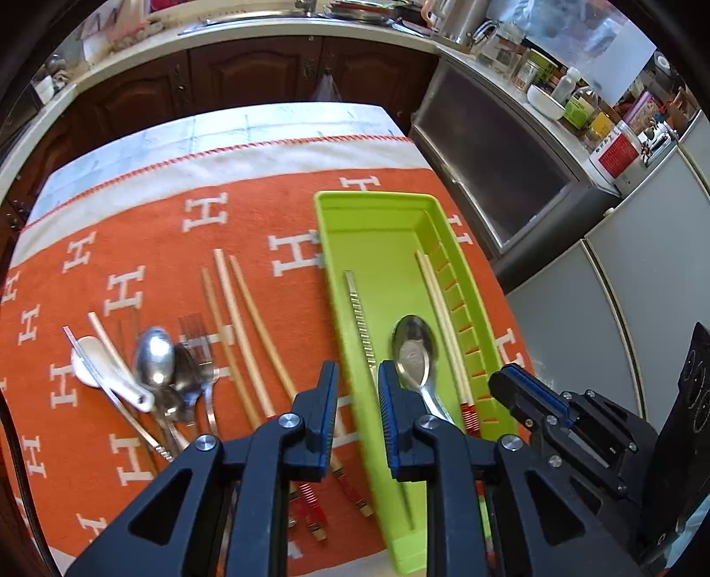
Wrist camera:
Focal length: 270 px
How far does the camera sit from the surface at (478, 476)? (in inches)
2.4 inches
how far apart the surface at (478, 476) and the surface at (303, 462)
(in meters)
0.051 meters
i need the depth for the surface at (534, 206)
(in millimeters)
501 millimeters
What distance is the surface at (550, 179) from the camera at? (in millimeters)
436 millimeters
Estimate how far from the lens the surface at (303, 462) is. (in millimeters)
66 millimeters
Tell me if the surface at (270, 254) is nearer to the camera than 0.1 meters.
no
